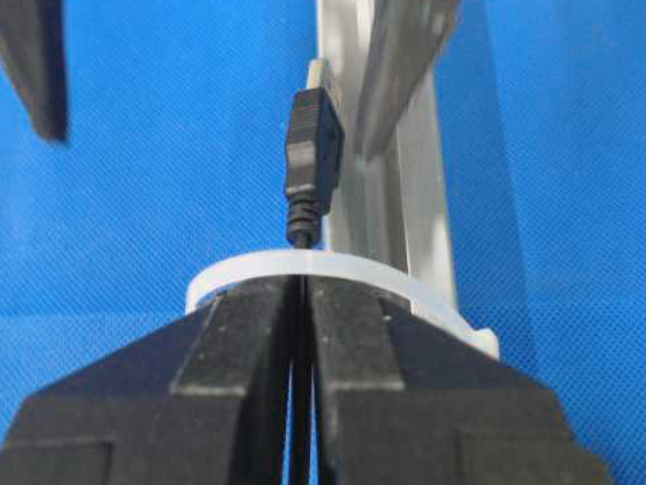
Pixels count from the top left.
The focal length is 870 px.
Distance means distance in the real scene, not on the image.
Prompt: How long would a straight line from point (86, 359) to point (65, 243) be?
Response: Approx. 3.6 centimetres

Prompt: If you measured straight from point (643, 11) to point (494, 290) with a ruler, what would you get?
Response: Approx. 10.9 centimetres

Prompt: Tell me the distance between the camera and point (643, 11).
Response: Approx. 27.1 centimetres

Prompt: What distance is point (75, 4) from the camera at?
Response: Approx. 28.3 centimetres

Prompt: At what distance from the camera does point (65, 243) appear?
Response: Approx. 24.0 centimetres

